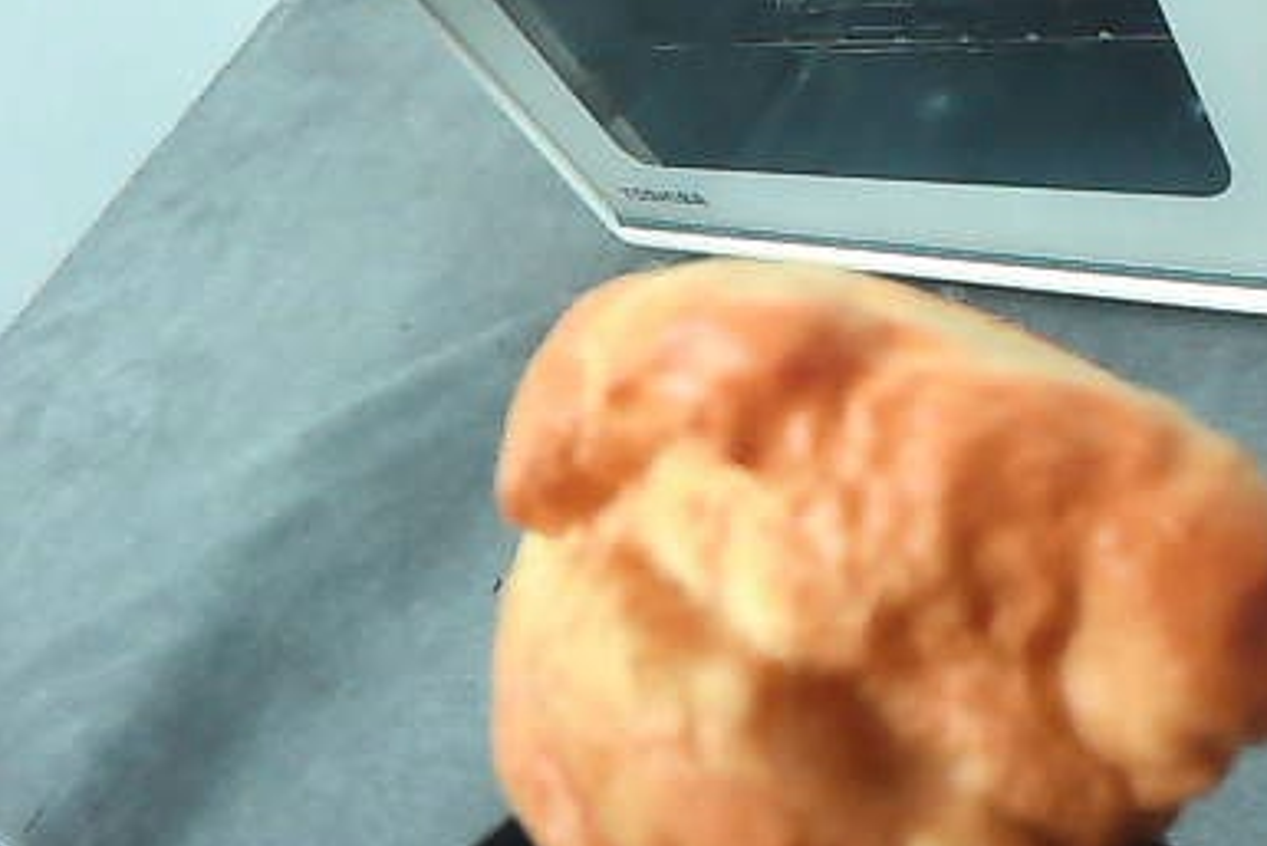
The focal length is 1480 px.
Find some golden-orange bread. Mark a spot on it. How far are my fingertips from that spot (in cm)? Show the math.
Where the fingertips would meet: pixel (822, 790), depth: about 12.3 cm
Golden-orange bread: pixel (896, 610), depth: about 7.9 cm
Ahead = object depth - fingertip depth = 7.9 - 12.3 = -4.4 cm
Right of the fingertips: about 0.4 cm
Down from the fingertips: about -2.0 cm
Distance = sqrt(ahead^2 + right^2 + down^2) = sqrt((-4.4)^2 + 0.4^2 + (-2.0)^2) = 4.8 cm
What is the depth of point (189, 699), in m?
0.572
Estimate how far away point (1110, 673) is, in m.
0.079
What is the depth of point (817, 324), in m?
0.086
